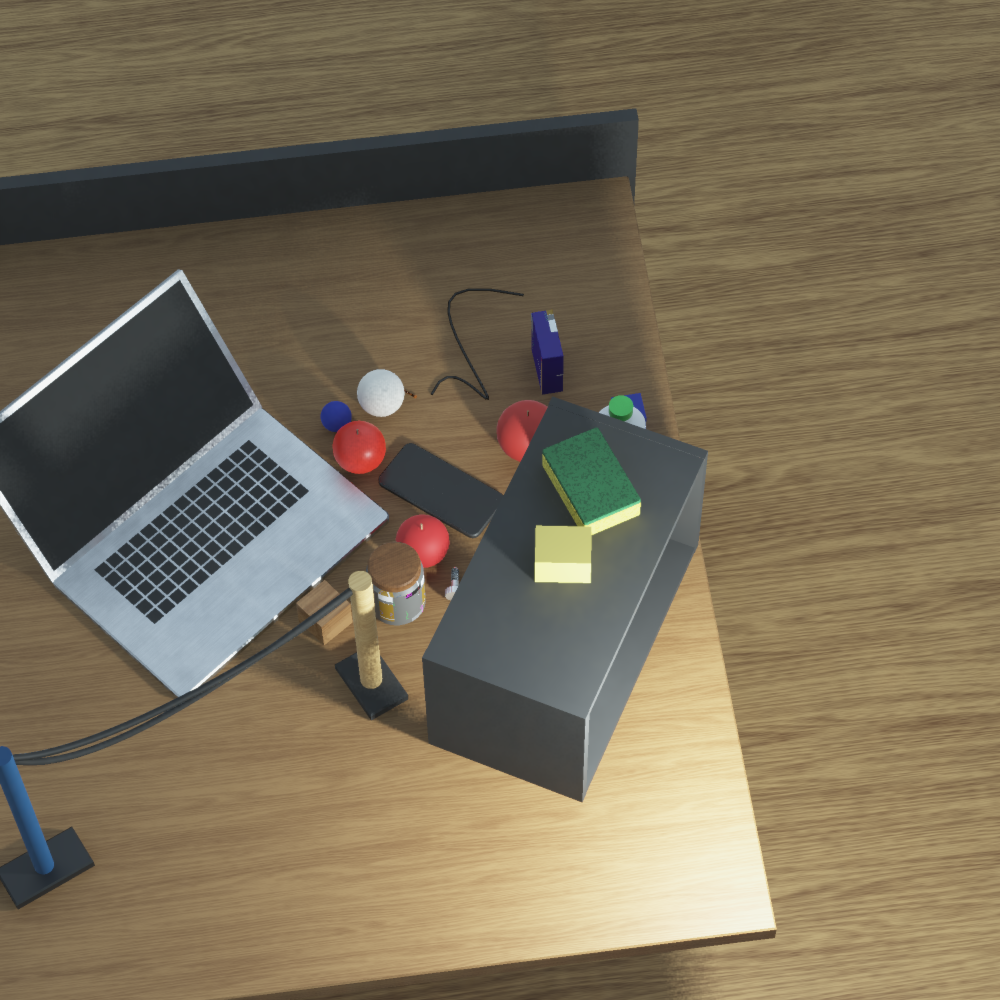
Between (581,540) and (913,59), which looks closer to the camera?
(581,540)

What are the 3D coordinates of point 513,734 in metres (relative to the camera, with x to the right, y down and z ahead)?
(0.016, 0.270, 3.035)

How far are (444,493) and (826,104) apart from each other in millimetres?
1481

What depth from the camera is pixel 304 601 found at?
3.205 m

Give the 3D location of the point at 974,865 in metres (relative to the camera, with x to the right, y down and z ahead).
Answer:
(0.677, 0.521, 3.766)

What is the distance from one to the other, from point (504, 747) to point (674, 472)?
37.8cm

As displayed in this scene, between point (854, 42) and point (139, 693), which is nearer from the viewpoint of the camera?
point (139, 693)

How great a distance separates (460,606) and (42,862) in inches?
22.21

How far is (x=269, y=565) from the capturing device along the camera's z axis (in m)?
3.272

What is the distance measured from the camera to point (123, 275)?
11.548 feet

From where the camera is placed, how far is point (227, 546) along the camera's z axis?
328.5 cm

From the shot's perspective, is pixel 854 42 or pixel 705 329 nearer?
pixel 705 329

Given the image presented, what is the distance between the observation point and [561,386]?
3404mm

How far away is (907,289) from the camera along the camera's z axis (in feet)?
14.080

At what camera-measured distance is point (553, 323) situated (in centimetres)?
337.1

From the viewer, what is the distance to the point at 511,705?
9.758ft

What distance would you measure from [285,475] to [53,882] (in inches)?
23.82
